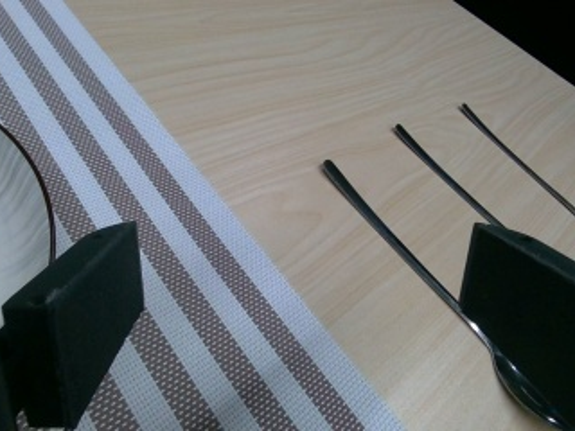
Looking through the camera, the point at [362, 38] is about 37.3 cm away.
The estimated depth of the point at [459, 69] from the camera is 40.5 cm.
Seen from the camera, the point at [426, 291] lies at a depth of 21.0 cm.
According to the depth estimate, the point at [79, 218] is 16.7 cm from the camera.
